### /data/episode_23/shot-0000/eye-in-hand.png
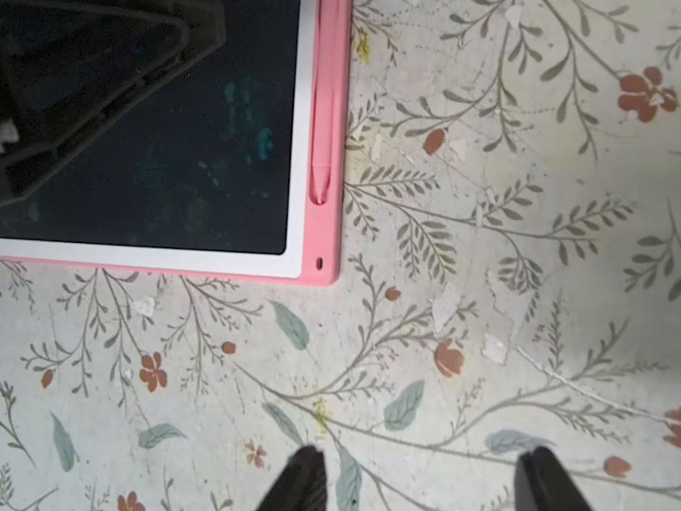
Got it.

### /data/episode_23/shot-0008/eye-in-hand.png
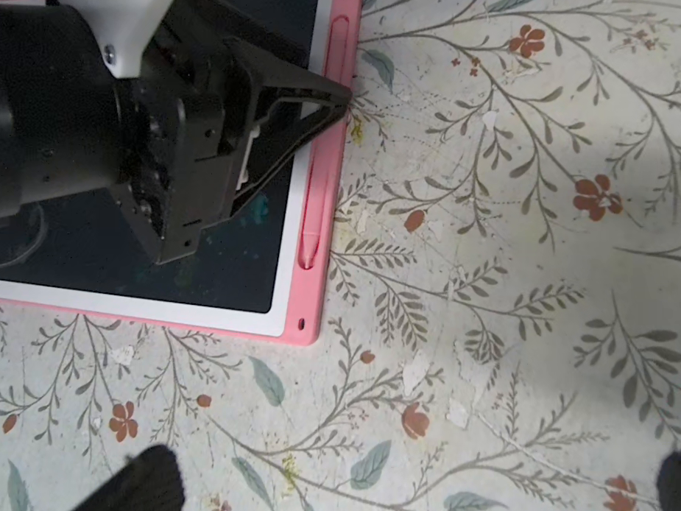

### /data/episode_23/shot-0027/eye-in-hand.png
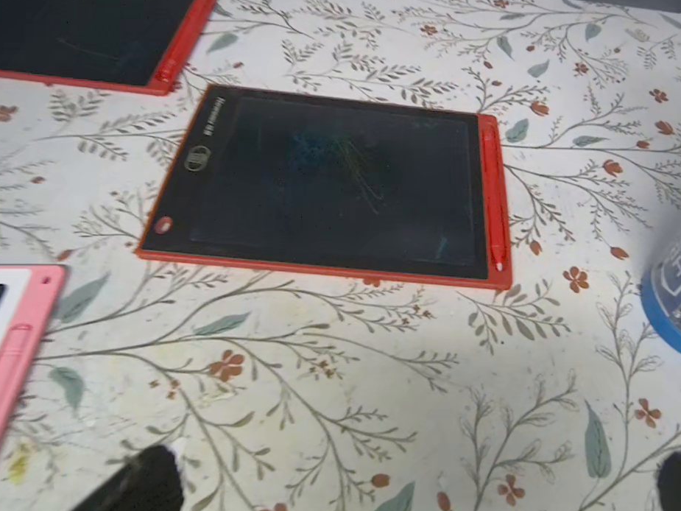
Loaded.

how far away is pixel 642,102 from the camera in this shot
38.9 cm.

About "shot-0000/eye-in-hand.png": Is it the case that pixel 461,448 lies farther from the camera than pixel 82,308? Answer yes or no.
No.

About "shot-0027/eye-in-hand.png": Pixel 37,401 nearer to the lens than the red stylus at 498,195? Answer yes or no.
Yes.

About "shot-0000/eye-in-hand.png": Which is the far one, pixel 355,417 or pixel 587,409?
Pixel 355,417.

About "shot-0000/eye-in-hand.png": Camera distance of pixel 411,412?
20.0 cm.

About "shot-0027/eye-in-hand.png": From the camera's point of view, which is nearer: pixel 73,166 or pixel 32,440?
Pixel 32,440.

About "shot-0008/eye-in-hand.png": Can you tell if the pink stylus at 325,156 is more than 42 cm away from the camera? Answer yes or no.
No.

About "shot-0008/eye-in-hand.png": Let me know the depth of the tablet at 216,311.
26.0 cm.

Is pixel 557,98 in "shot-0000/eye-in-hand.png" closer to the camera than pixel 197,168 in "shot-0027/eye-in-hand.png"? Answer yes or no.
Yes.

